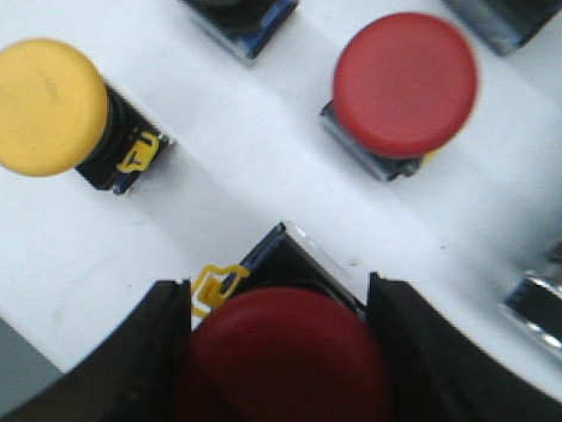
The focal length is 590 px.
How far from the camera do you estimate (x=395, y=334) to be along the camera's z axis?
0.107 m

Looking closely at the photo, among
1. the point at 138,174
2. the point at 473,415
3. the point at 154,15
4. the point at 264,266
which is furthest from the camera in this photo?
the point at 154,15

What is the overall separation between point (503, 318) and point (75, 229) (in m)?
0.170

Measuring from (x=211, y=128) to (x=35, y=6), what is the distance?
0.089 metres

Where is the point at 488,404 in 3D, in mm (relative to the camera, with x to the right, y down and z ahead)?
(26, 24, 76)

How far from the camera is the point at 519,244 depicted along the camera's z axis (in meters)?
0.224

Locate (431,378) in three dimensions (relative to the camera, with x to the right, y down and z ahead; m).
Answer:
(0.022, 0.024, 0.087)

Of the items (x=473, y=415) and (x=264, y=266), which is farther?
(x=264, y=266)

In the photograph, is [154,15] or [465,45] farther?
[154,15]

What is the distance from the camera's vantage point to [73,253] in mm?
237

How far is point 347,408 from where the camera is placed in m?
0.099

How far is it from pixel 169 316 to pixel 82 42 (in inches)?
6.67

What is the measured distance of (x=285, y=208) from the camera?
231 millimetres

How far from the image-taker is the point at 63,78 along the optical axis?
161 millimetres

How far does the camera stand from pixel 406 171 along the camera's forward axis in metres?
0.192

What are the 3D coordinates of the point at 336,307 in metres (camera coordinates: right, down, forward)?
(0.010, 0.017, 0.105)

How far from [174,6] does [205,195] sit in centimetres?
7.7

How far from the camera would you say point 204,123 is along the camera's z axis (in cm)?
23.4

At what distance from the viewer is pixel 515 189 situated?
224mm

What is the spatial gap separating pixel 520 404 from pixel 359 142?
0.092m

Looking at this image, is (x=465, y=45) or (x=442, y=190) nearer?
(x=465, y=45)

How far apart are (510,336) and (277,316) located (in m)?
0.154

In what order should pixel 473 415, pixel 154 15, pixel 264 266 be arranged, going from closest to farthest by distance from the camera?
pixel 473 415 → pixel 264 266 → pixel 154 15
